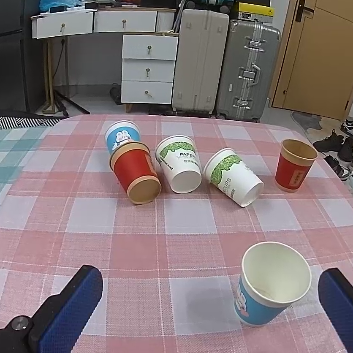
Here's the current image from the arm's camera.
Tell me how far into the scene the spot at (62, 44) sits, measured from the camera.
~207 cm.
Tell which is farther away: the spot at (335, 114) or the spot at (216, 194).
The spot at (335, 114).
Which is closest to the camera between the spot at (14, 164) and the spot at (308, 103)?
The spot at (14, 164).
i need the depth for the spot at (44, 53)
~189 cm.
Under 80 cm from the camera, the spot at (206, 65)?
No.
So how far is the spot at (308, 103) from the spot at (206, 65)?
~151 cm.
